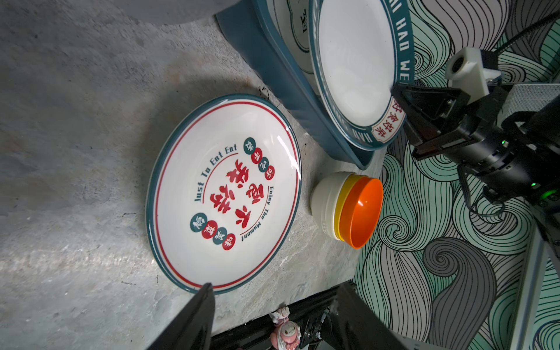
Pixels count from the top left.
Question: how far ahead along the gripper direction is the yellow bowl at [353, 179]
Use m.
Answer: 0.216 m.

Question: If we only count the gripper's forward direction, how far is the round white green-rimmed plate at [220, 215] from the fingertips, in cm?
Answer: 11.7 cm.

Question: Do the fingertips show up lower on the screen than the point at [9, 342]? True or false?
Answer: False.

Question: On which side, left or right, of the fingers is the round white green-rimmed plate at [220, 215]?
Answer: Left.

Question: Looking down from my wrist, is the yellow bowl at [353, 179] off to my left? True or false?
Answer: False.

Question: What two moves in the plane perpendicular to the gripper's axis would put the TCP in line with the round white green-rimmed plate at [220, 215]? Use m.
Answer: 0.059 m to the left, 0.042 m down.

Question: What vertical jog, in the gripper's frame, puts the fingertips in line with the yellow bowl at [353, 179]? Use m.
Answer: 0.051 m down.

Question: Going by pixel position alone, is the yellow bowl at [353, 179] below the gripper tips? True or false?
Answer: False.

